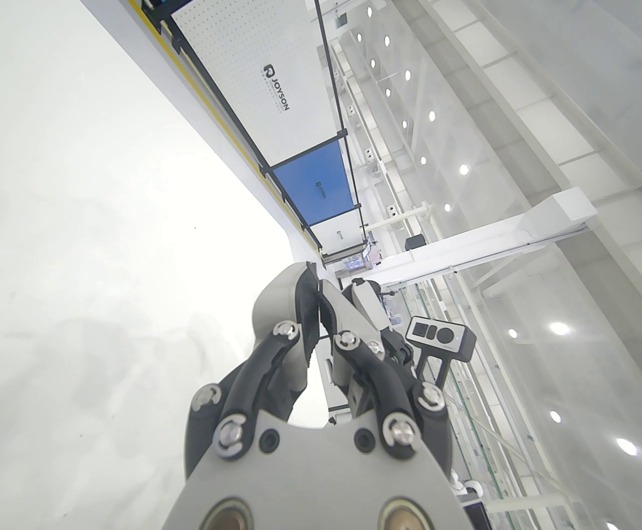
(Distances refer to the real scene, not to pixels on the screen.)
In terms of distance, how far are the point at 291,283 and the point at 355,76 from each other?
22.457 ft

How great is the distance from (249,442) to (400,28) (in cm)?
633.1

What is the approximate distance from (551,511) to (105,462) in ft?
20.015

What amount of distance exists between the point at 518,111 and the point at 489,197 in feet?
3.542

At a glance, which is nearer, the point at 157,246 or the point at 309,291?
the point at 309,291

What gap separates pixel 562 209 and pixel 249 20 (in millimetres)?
3164

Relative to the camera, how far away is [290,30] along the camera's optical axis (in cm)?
153.9

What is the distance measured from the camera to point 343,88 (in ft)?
15.932

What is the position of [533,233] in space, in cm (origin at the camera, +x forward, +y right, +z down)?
(256.3, 251.0, -52.6)

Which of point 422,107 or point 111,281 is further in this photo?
point 422,107

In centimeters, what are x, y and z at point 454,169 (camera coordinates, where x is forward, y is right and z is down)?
(386.2, 238.1, -187.4)

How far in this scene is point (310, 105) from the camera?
1989 millimetres

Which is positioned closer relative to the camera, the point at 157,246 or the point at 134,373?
the point at 134,373

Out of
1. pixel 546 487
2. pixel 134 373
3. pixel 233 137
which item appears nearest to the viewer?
pixel 134 373

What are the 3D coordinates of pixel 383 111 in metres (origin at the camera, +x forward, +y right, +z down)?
(5.074, 1.554, -3.760)

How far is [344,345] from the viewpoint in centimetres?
9.2

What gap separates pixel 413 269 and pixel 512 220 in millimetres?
1257

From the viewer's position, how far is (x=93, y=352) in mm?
170

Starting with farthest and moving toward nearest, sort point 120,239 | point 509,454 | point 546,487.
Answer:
point 509,454, point 546,487, point 120,239

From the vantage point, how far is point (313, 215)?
131.27 inches

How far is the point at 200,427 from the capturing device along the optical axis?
68 millimetres

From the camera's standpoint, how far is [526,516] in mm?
3424

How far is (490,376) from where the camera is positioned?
4.081 meters
